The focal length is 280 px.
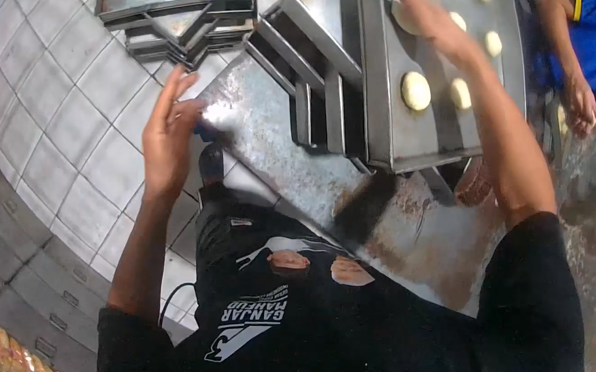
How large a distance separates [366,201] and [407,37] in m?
0.49

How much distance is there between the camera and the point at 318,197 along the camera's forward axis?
710 millimetres

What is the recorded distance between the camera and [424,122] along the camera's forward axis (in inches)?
15.75

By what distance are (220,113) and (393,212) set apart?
22.83 inches

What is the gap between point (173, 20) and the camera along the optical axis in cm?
58.3

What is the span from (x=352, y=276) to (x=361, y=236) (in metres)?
0.48

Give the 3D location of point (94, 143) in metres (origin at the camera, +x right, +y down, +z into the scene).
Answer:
(-1.001, -0.165, 1.076)

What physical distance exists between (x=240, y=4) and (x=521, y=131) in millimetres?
860

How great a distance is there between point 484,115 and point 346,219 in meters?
0.52

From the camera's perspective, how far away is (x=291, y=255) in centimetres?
37.9

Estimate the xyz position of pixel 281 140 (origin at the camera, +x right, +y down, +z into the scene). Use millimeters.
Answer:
(-38, -105, 642)

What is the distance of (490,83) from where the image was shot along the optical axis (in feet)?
0.89

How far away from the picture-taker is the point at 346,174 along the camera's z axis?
0.73m

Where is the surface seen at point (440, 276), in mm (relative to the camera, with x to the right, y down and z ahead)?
(587, 402, 1015)

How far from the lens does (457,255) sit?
3.326ft

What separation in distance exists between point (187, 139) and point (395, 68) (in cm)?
30.4

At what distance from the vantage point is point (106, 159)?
108.9 centimetres

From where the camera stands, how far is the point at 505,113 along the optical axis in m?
0.27
